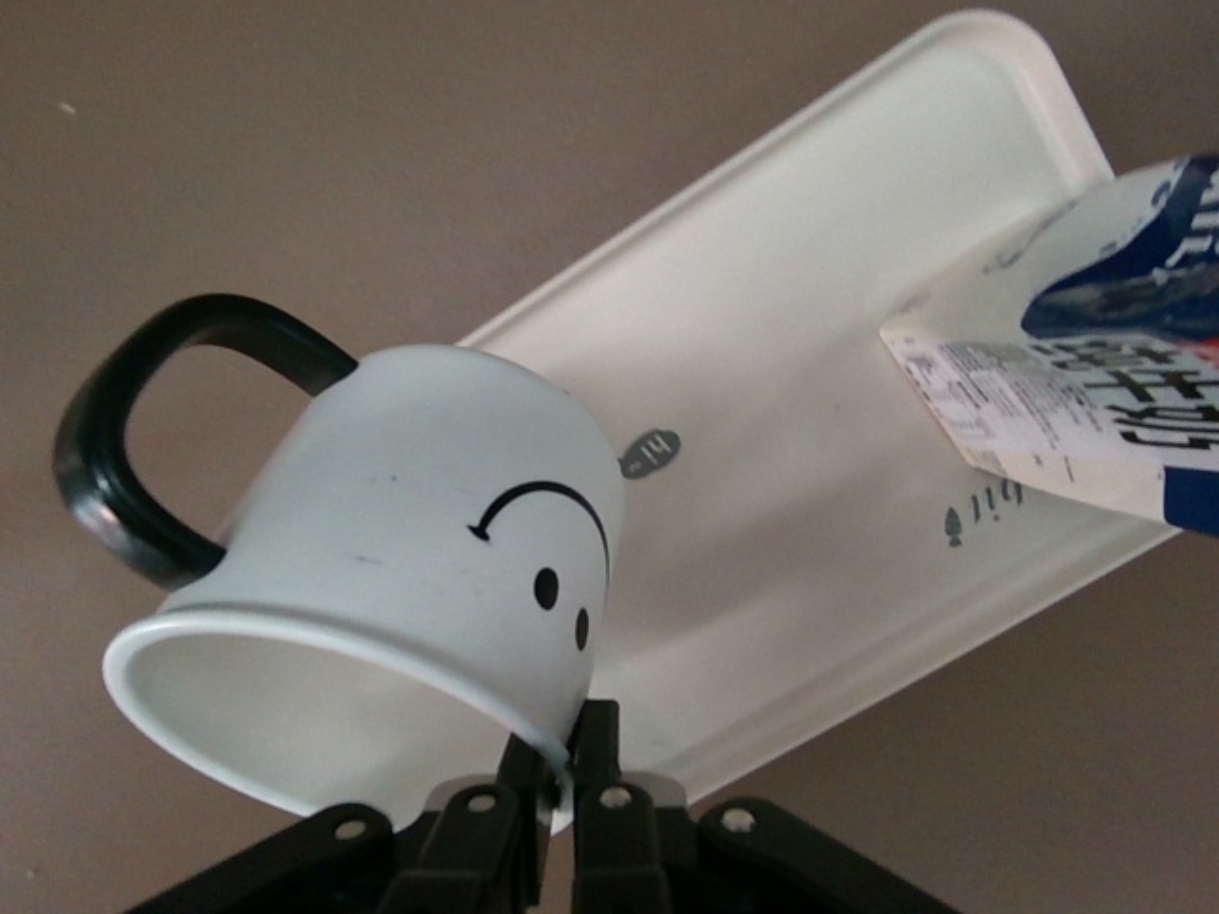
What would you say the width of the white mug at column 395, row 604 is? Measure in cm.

~9 centimetres.

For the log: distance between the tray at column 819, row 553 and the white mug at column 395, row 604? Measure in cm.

~23 centimetres.

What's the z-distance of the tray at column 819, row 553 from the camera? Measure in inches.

~12 inches.

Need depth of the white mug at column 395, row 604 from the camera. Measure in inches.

~5 inches.

